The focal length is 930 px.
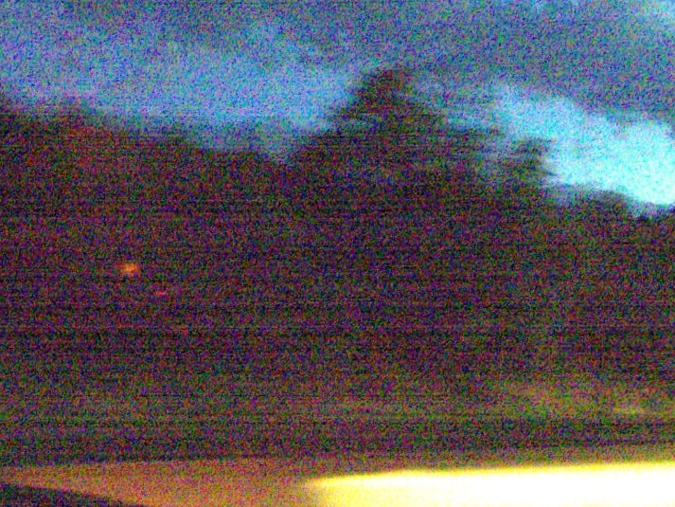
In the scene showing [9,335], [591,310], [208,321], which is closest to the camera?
[9,335]

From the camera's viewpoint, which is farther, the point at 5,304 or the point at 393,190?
the point at 393,190

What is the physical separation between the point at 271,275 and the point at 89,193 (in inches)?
300

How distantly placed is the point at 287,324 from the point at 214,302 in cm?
313

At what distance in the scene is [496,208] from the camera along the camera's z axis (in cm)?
4251

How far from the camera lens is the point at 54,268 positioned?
101ft

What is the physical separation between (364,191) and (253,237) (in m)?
9.89

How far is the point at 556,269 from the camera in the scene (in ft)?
147

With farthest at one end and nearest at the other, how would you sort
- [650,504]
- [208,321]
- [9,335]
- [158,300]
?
[208,321]
[158,300]
[9,335]
[650,504]

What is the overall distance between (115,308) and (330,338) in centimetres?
933

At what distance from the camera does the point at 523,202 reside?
4329 cm

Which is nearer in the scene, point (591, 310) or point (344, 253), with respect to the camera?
point (344, 253)

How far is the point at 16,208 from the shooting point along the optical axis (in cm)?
3311

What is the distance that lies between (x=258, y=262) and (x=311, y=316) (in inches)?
113

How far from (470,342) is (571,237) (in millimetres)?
7834

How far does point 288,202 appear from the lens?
3969cm

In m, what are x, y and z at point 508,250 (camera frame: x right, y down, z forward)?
(7.12, -0.03, 41.46)

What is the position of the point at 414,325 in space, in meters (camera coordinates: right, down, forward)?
(3.05, 2.86, 38.96)

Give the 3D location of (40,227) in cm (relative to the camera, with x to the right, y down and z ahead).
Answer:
(-973, -87, 2986)

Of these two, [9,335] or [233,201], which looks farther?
[233,201]

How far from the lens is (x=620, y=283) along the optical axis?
166 ft

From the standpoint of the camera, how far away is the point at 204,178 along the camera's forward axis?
3814cm

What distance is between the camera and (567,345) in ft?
153
